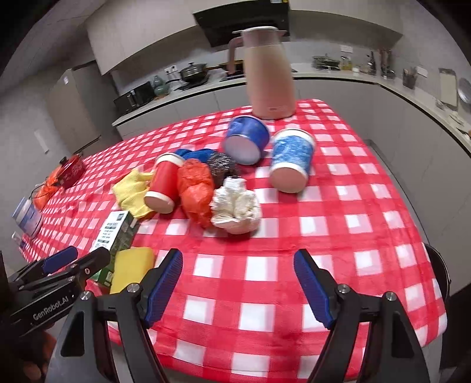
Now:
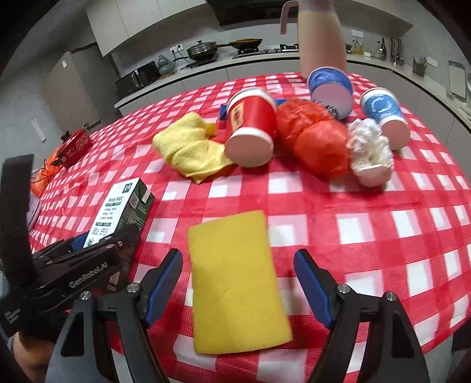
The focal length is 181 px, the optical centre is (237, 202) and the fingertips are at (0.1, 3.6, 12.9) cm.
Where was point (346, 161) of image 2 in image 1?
[203, 217]
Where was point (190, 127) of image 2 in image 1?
[133, 181]
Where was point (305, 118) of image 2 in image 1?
[186, 182]
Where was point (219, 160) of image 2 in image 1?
[146, 207]
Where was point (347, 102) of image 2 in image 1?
[252, 150]
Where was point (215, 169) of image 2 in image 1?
[143, 214]
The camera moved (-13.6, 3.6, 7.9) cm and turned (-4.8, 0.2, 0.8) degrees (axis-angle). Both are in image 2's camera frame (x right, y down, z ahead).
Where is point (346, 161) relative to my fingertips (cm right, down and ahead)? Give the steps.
Match in image 1: (203, 217)
Lens distortion: too large to triangulate
Estimated depth ~ 13.5 cm
Right of the camera ~ 9.6 cm
Down from the camera ~ -3.7 cm
From the fingertips = (right, down, depth) - fingertips = (9.6, -3.7, 13.5) - (0.1, 3.6, 12.9) = (9.5, -7.3, 0.6) cm
Would the fingertips close on that exact spot? no
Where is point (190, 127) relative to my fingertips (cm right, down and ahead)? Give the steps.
Match in image 1: (133, 181)
Lens distortion: too large to triangulate
Estimated depth ~ 21.7 cm
Right of the camera ~ -6.1 cm
Down from the camera ~ -9.8 cm
From the fingertips = (right, down, depth) - fingertips = (-6.1, -9.8, 21.7) - (0.1, 3.6, 12.9) = (-6.2, -13.4, 8.8) cm
Would the fingertips close on that exact spot? no
